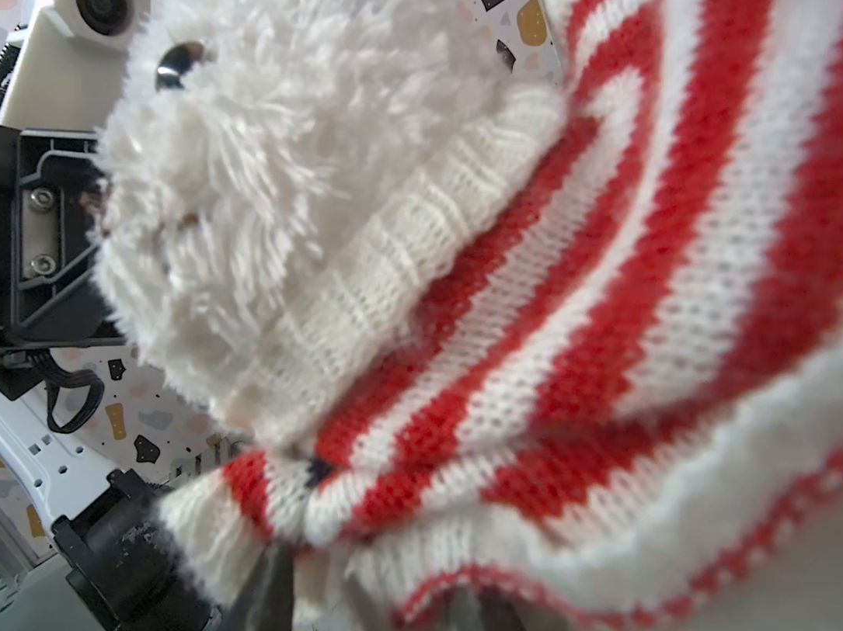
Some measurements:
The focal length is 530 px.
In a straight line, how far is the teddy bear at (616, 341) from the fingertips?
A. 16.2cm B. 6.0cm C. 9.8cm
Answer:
B
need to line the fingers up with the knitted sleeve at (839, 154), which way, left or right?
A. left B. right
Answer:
B
